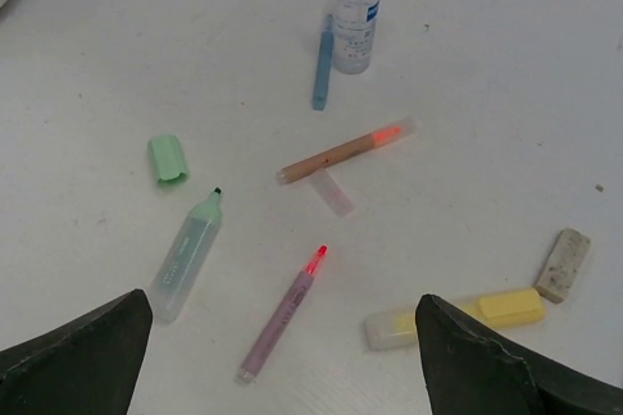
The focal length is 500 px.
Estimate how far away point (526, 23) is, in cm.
45.9
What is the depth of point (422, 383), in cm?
31.8
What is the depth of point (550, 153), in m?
0.396
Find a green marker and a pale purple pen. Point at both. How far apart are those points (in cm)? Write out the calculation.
Green marker: pixel (176, 278), depth ≈ 33.9 cm
Pale purple pen: pixel (283, 313), depth ≈ 33.1 cm
Gap in the image plane ≈ 7.6 cm
Depth gap = 33.9 − 33.1 = 0.8 cm
Total distance = √(gap in the image plane² + depth gap²) = √(7.6² + 0.8²) = 7.6 cm
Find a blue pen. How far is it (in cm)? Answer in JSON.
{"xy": [326, 39], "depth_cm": 43.8}
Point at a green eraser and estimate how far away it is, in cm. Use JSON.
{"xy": [167, 150], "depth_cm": 37.6}
